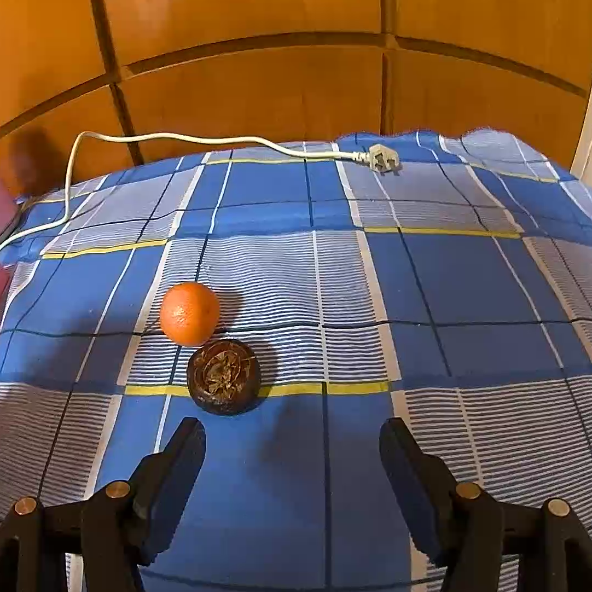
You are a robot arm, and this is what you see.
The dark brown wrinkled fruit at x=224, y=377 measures 4.2 centimetres across.
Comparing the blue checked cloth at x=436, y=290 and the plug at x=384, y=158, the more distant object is the plug.
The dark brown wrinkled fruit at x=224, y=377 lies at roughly 17.4 centimetres from the camera.
